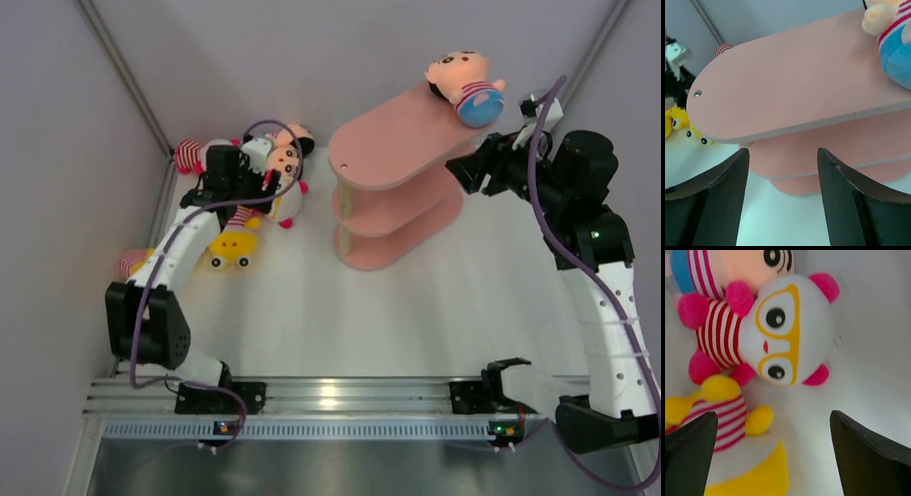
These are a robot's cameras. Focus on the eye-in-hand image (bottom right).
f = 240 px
(1) How far do I shift left or right to line up with the yellow toy seen at x=747, y=483?
Solution: It's 26 mm left.
(2) How far back from the lens is the yellow toy seen at x=747, y=483?
Solution: The yellow toy seen at x=747, y=483 sits about 249 mm away.
